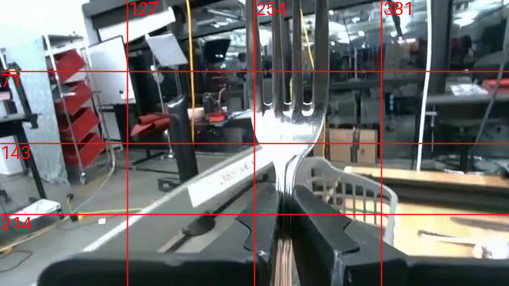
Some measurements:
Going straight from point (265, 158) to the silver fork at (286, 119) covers 0.1 m.
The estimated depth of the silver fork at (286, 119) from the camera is 0.1 m.
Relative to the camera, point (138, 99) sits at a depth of 3.7 m.
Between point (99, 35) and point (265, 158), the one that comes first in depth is point (265, 158).
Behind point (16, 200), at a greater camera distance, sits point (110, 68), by 0.8 m.
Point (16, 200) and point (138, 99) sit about 1.7 m from each other.
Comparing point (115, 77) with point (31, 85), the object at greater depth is point (115, 77).
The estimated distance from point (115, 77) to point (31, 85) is 0.9 m.
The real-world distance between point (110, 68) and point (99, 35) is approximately 0.9 m.
